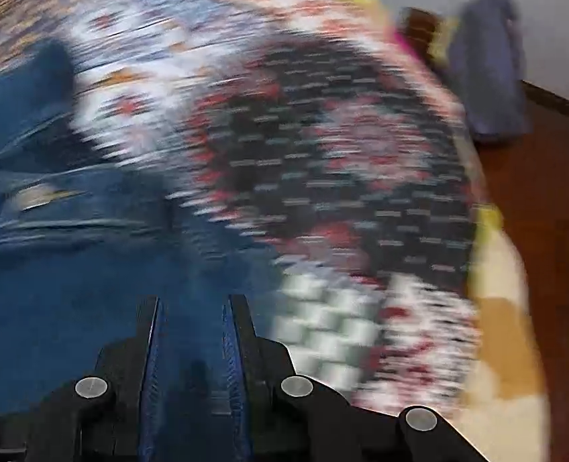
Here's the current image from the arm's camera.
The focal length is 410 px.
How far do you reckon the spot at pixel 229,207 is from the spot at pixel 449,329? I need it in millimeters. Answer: ~168 mm
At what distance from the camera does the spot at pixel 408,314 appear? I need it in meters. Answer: ~0.254 m
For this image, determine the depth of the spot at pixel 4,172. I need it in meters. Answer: ~0.201 m
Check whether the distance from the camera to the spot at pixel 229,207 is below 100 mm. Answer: nope
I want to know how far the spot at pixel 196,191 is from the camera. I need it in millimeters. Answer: ~264 mm
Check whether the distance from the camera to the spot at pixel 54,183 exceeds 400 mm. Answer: nope
